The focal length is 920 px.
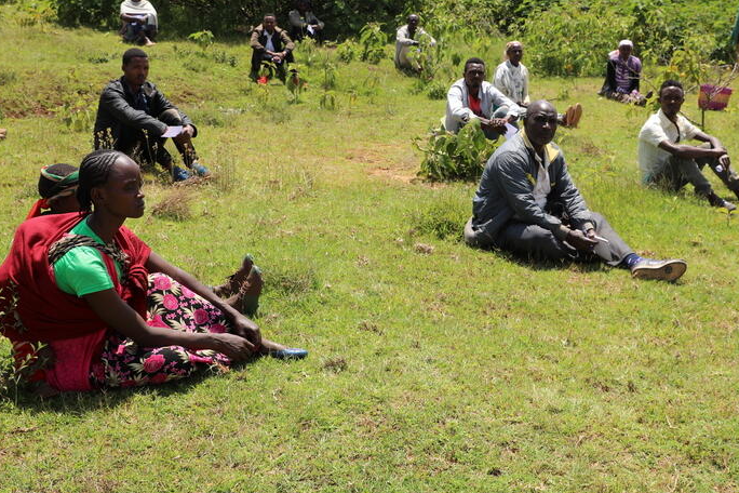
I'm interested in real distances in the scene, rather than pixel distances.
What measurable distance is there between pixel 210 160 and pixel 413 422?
17.9 feet

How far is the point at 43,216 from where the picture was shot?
433 cm

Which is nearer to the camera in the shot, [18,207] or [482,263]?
[482,263]

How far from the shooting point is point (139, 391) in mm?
4442

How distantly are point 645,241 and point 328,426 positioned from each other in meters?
3.77

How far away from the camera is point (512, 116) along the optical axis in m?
8.97

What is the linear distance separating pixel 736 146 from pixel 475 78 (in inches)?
155

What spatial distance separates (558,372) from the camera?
470cm

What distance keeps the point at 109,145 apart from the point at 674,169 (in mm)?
5037

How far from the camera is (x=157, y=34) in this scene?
16054 mm

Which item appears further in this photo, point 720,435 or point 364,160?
point 364,160

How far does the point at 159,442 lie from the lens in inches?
158

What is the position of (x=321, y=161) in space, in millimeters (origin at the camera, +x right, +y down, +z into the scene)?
(-482, -869, 9485)

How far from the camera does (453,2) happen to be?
1857 centimetres

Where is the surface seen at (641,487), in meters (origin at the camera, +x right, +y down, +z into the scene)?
(1.10, 0.97, 3.71)

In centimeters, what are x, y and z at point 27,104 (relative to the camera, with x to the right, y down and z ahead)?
(-399, -168, 1123)

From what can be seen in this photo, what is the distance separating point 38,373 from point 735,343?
361cm

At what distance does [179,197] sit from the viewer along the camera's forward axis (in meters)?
7.63

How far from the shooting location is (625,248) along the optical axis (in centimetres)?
637

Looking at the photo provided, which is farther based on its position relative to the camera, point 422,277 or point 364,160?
point 364,160

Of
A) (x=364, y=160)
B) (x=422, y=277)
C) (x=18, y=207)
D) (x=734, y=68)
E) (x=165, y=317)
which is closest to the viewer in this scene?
(x=165, y=317)

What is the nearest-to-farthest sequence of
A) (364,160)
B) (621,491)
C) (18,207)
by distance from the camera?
(621,491), (18,207), (364,160)

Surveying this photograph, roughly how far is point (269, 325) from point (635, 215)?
379 cm
